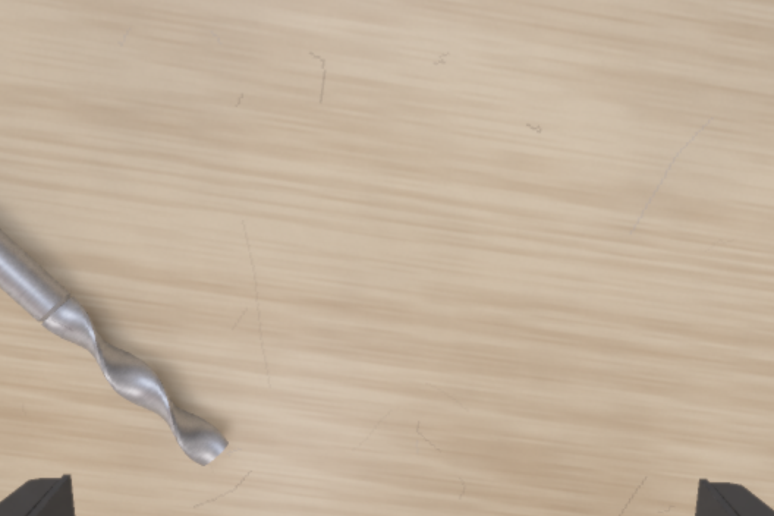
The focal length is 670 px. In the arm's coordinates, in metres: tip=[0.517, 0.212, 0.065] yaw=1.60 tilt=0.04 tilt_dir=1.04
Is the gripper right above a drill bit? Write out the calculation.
Drill bit: pixel (50, 304)
Where the gripper would land: (376, 346)
Error right in the image ≈ -0.070 m
Error up in the image ≈ 0.013 m
Image right, in the arm's axes = (cos(yaw), sin(yaw)) = (cos(1.60), sin(1.60)) = (-0.029, 1.000)
Image up, in the arm's axes = (-sin(yaw), cos(yaw)) = (-1.000, -0.029)
Move = error right × image right + error up × image up = -0.070 × (-0.029, 1.000) + 0.013 × (-1.000, -0.029) = (-0.011, -0.070) m
Goal = tip + move = (0.517, 0.212) + (-0.011, -0.070) = (0.506, 0.142) m
Distance to move = √((-0.011)² + (-0.070)²) = 0.071 m
Lined up (within 0.02 m)? 0.071 ≥ 0.02, so no
